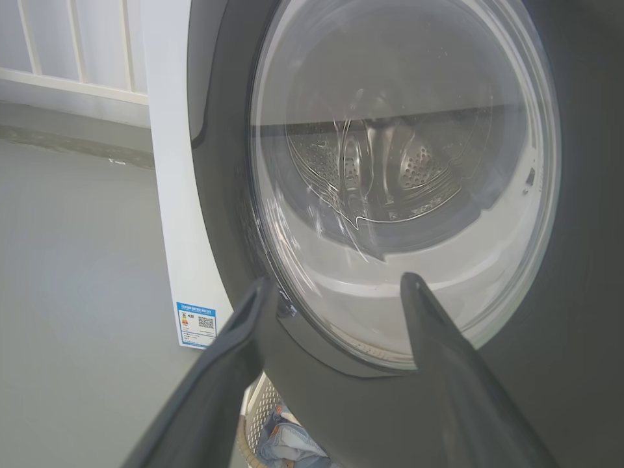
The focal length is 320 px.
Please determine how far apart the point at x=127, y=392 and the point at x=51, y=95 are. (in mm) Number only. 1288
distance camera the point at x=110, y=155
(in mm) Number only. 1261
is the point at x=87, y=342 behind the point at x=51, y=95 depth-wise no
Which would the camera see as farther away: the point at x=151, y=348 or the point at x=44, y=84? point at x=44, y=84
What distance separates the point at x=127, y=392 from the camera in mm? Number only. 557
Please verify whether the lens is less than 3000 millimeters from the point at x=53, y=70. yes
